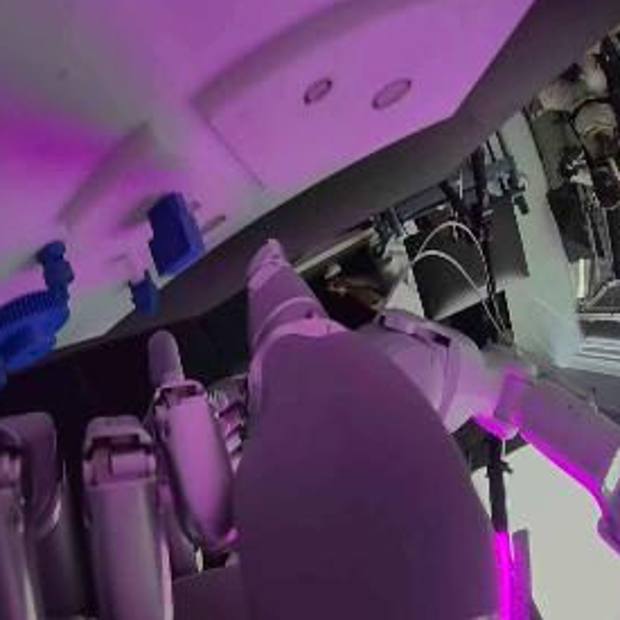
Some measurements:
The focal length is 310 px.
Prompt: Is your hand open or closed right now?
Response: Open

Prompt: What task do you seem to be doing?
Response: Handling blue parts on a board

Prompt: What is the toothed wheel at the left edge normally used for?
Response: Transmitting rotation

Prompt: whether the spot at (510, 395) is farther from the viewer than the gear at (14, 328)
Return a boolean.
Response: True

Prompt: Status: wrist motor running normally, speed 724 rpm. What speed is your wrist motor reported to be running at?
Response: My wrist motor is reported to be running at 724 rpm.

